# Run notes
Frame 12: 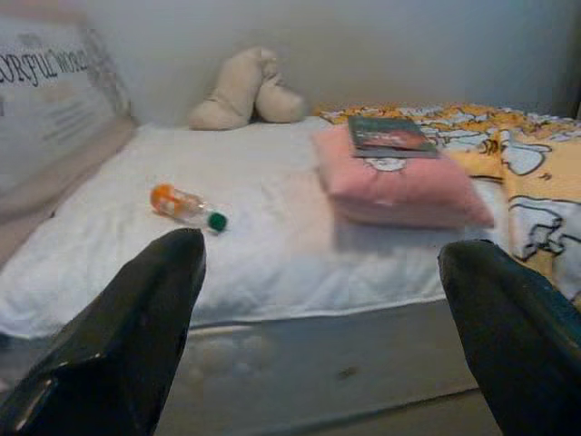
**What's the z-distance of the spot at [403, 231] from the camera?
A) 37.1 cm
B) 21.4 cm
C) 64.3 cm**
C

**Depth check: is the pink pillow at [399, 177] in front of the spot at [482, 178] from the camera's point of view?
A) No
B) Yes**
B

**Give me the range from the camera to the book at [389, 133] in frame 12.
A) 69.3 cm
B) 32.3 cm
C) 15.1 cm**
A

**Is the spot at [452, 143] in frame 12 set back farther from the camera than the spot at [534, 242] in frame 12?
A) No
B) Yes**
B

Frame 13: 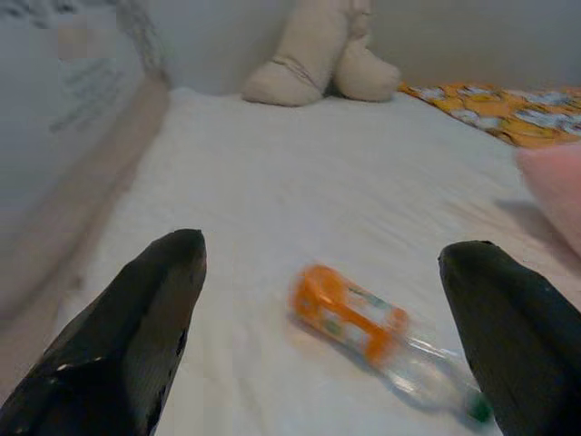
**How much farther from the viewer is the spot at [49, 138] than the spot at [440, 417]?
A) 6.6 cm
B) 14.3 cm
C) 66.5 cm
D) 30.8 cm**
B

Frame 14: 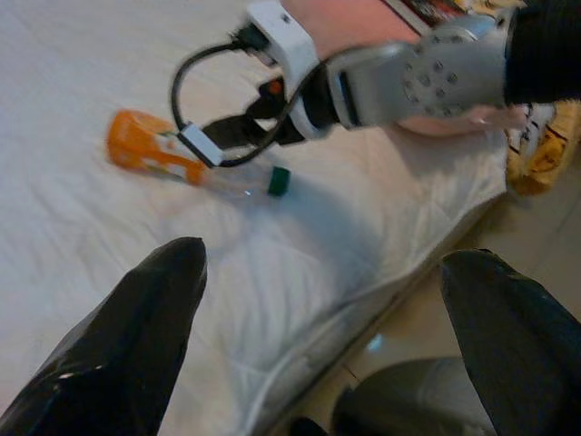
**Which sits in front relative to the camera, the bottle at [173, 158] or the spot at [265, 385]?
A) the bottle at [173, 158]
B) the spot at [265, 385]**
B

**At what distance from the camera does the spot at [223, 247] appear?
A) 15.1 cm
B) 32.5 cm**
B

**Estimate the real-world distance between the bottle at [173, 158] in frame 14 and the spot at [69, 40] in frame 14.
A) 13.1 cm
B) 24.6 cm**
B

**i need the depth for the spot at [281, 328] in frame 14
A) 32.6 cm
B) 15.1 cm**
A

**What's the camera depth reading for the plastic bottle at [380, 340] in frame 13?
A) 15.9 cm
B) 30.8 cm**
B

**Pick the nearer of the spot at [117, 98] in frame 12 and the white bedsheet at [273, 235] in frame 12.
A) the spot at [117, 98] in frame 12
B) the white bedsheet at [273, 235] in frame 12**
B

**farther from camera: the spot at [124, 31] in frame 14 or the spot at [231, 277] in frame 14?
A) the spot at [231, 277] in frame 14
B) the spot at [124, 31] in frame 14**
B

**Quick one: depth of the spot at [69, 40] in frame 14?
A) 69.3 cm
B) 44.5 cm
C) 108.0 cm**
B

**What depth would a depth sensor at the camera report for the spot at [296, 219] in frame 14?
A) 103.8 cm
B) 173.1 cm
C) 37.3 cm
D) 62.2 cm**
C

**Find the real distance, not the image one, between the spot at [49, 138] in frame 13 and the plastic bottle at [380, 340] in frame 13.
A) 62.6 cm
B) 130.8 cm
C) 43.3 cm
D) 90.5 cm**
C

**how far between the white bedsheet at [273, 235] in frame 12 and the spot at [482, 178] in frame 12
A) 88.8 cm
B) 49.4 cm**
B

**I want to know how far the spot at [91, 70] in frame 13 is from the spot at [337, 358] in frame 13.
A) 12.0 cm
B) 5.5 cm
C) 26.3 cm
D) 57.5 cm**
D

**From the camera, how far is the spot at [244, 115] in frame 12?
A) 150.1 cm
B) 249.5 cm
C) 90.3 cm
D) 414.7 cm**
A

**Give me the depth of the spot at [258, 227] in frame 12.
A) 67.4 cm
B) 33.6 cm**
A

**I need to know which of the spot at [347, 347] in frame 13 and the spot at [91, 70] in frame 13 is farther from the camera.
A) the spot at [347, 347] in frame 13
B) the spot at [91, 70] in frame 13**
B

